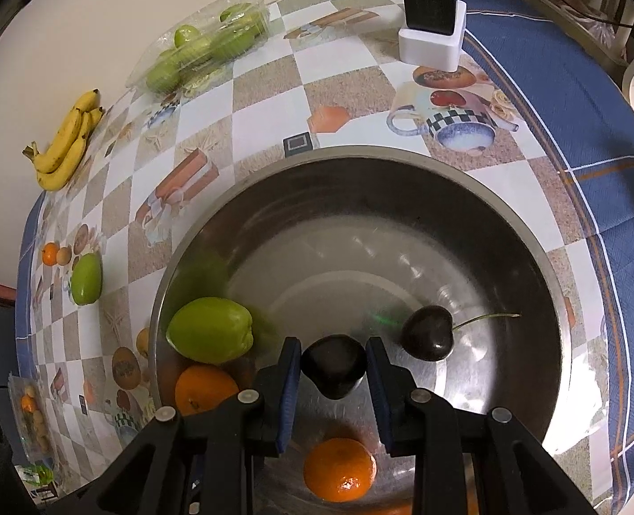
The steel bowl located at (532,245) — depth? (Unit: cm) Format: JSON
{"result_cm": 9.6}
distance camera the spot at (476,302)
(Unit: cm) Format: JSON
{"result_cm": 12.5}
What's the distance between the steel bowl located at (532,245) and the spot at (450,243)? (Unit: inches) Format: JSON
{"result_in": 1.8}
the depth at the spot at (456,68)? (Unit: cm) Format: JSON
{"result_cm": 16.3}
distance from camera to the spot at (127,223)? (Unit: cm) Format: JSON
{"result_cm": 22.8}
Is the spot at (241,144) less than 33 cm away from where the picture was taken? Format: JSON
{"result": true}
